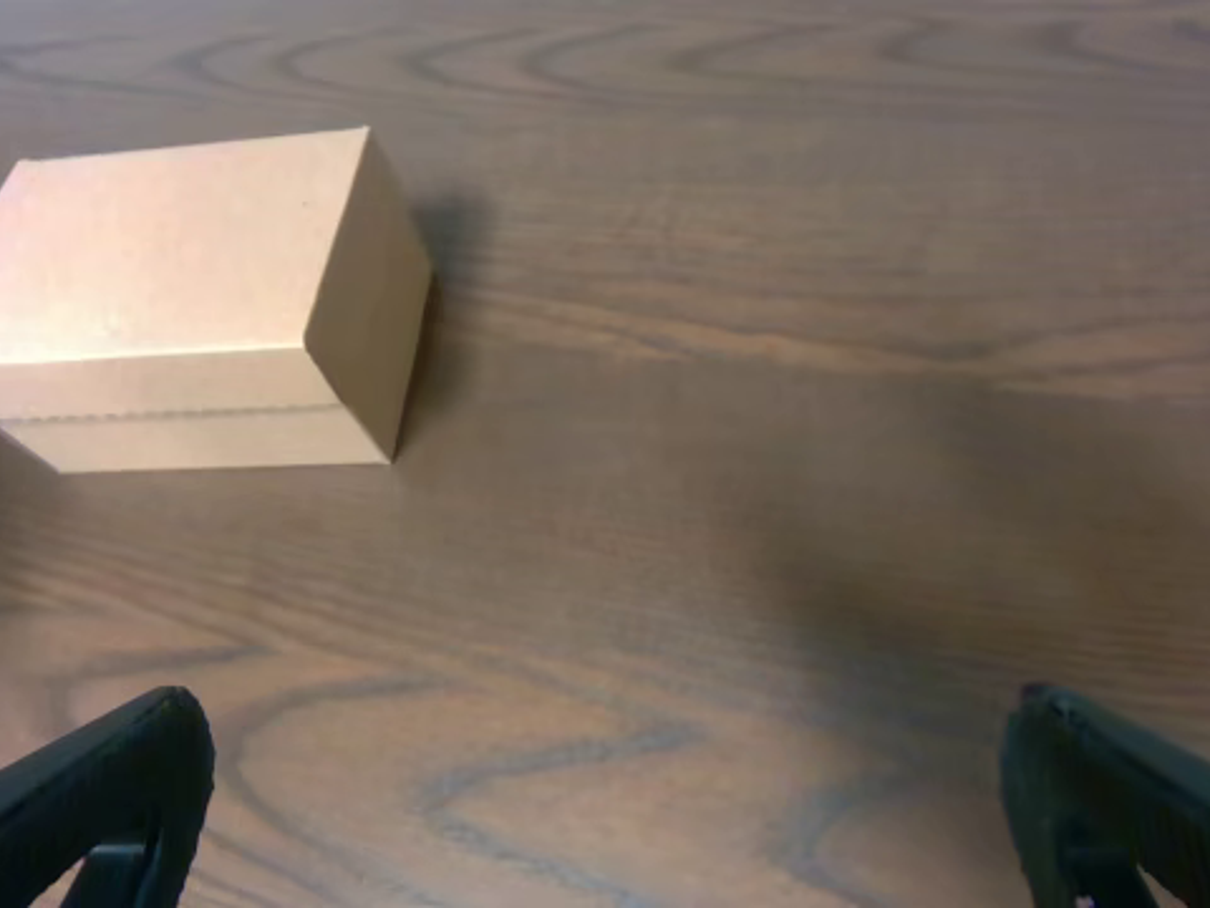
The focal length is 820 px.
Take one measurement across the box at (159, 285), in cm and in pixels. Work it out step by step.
Real size ≈ 15.7 cm
Endpoints: (156, 150), (165, 468)
Apparent size = √((165 - 156)² + (468 - 150)²) = 318 px
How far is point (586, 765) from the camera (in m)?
0.322
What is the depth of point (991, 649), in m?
0.321
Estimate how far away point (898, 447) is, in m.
0.371
